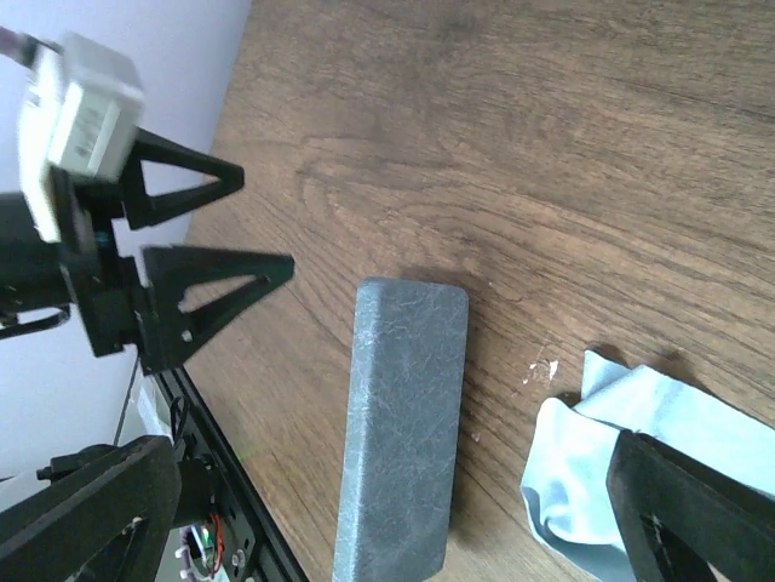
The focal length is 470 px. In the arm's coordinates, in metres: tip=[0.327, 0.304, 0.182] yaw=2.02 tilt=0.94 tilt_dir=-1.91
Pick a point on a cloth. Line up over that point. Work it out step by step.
Cloth: pixel (642, 400)
Where the gripper would land: (644, 414)
Offset right in the picture ≈ -0.001 m
Offset up in the picture ≈ 0.006 m
Picture right, in the arm's axes = (cos(yaw), sin(yaw)) = (cos(2.02), sin(2.02)) = (-0.434, 0.901)
Picture up, in the arm's axes = (-sin(yaw), cos(yaw)) = (-0.901, -0.434)
Move = offset right * picture right + offset up * picture up = -0.001 * (-0.434, 0.901) + 0.006 * (-0.901, -0.434) = (-0.005, -0.004) m
Goal = tip + move = (0.327, 0.304) + (-0.005, -0.004) = (0.322, 0.300) m
Distance to move = sqrt((-0.005)^2 + (-0.004)^2) = 0.006 m
Lined up before moving (within 0.02 m)? 0.006 < 0.02, so yes
